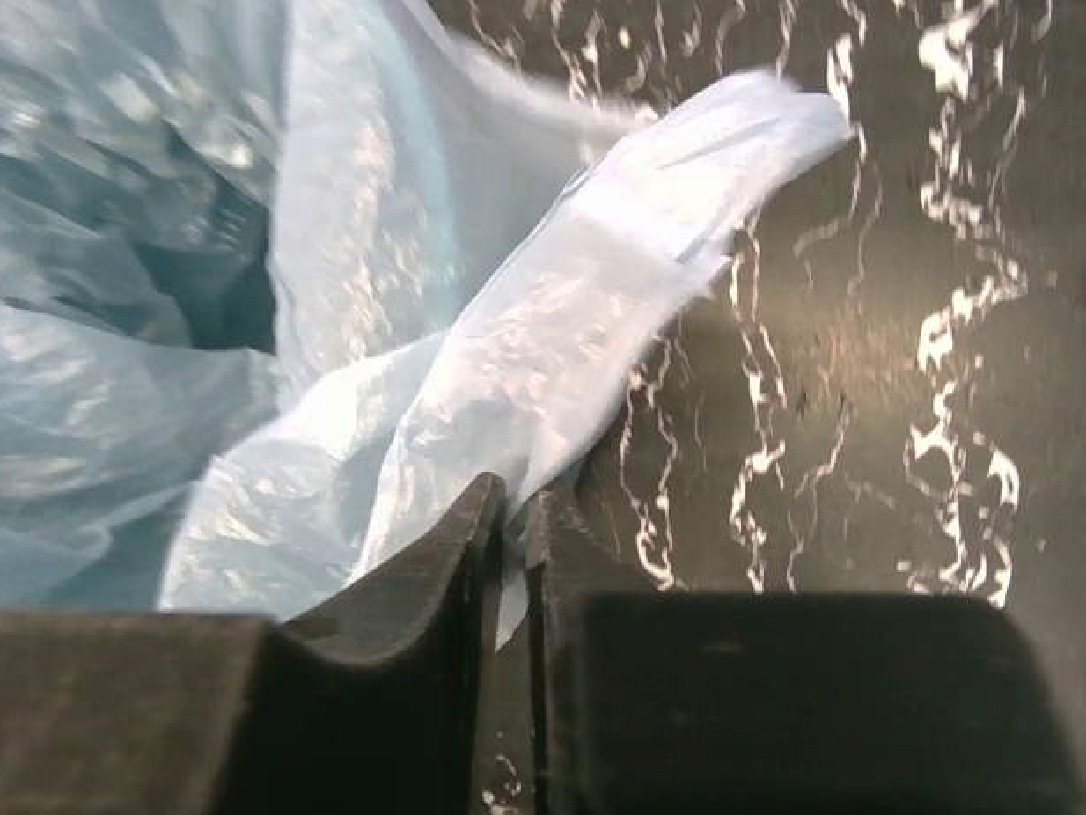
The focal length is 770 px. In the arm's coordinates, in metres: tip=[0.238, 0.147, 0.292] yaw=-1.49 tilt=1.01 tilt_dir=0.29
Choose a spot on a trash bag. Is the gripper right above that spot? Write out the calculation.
Trash bag: pixel (180, 182)
Where the gripper would land: (690, 483)
Error right in the picture ≈ -0.166 m
Error up in the picture ≈ 0.116 m
Picture right, in the arm's axes = (cos(yaw), sin(yaw)) = (cos(-1.49), sin(-1.49)) = (0.081, -0.997)
Picture up, in the arm's axes = (-sin(yaw), cos(yaw)) = (0.997, 0.081)
Move = error right * picture right + error up * picture up = -0.166 * (0.081, -0.997) + 0.116 * (0.997, 0.081) = (0.102, 0.175) m
New position = tip + move = (0.238, 0.147) + (0.102, 0.175) = (0.340, 0.322) m
Length of the move = sqrt(0.102^2 + 0.175^2) = 0.203 m
Lined up (within 0.02 m)? 0.203 >= 0.02, so no
